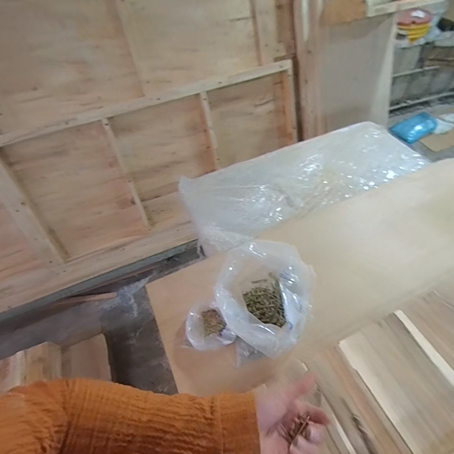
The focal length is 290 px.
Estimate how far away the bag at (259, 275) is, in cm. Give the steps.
Endpoints: (267, 240), (267, 357)
True size ≈ 23.1 cm
Size in pixels = 357 - 240 = 117 px
Distance from the camera = focal length × true size / size in pixels = 290 × 23.1 / 117 = 57.3 cm
